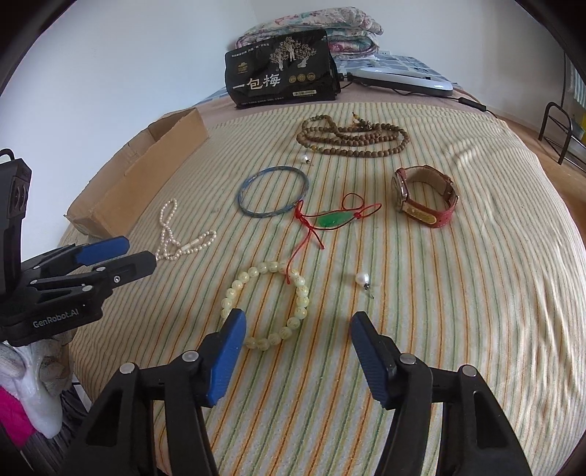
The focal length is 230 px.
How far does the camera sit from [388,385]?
2.51 inches

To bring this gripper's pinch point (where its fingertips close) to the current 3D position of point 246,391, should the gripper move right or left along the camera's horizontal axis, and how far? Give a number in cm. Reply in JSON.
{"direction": "left", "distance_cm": 2.9}

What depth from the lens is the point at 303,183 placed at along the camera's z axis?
20.4 cm

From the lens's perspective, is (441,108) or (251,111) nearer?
(441,108)

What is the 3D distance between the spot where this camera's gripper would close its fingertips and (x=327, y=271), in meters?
0.04

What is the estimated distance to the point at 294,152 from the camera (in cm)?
23.8

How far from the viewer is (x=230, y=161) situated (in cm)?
25.9

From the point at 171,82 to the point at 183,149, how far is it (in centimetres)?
65.0

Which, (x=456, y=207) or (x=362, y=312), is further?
(x=456, y=207)

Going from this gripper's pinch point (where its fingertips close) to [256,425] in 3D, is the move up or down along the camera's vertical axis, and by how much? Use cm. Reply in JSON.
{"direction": "down", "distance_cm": 6.0}

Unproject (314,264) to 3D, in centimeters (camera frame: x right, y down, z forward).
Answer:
(1.4, 0.7, 15.3)

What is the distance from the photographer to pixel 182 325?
0.15 metres

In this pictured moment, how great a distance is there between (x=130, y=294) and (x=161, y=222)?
0.290 feet

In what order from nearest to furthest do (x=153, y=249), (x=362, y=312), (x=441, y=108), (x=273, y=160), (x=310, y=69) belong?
(x=362, y=312) < (x=153, y=249) < (x=273, y=160) < (x=441, y=108) < (x=310, y=69)

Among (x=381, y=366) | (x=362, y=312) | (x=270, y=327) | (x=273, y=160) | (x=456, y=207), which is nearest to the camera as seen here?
(x=381, y=366)

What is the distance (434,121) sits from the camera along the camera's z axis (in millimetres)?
236

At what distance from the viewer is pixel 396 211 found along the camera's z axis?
16.4 centimetres

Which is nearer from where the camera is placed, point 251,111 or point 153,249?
point 153,249

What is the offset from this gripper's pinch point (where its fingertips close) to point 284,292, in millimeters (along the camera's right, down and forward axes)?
(-8, -12, 16)

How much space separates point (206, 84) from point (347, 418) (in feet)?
3.83

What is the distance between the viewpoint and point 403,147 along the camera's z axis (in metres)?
0.20

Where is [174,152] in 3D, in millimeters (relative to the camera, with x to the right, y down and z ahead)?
(-179, -151, 276)

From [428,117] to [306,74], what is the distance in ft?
0.76

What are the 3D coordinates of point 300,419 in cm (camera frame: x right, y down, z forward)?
(0.3, 8.9, 9.8)

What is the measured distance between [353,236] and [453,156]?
0.556ft

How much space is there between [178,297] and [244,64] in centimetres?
47.2

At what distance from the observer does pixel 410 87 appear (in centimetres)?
31.0
